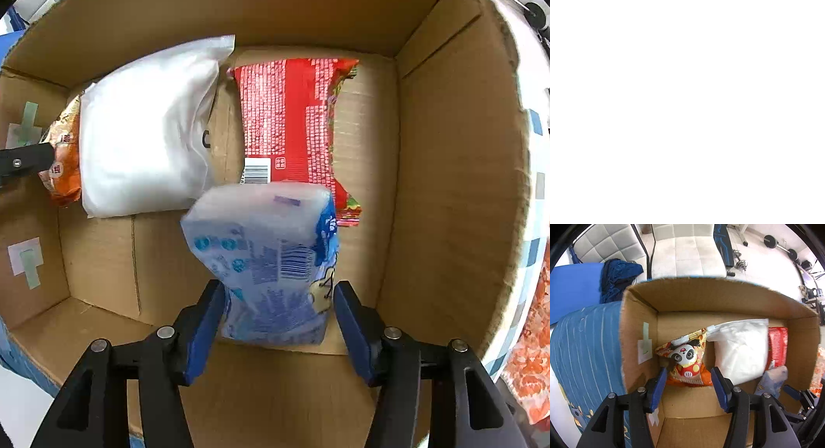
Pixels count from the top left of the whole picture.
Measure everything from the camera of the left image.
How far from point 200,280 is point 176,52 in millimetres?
160

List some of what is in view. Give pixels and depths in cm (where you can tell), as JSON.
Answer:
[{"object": "orange bag", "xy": [64, 157]}, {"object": "white pouch", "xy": [144, 134], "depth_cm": 11.4}, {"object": "red packet", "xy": [287, 122], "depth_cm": 12.7}, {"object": "box floor", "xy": [101, 260], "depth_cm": 17.7}]

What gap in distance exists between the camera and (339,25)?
10.5 cm

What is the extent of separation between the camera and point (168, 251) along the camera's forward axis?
6.66 inches

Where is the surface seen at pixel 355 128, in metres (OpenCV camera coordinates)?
(0.051, -0.060, 0.139)

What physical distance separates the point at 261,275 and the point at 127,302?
0.157 meters

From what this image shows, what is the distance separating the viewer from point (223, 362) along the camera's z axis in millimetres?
164

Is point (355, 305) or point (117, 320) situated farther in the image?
point (117, 320)

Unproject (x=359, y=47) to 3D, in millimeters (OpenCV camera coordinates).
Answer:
(57, -121, 126)

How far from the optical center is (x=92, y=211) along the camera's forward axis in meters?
0.130

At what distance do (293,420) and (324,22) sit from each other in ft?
0.793

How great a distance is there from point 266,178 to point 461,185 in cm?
10.1

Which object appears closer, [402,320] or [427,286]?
[427,286]

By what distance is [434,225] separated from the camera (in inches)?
3.94

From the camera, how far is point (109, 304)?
18.6 cm

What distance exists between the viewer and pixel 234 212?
0.317ft

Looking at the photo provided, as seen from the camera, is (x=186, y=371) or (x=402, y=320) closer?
(x=186, y=371)

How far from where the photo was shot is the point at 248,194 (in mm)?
101
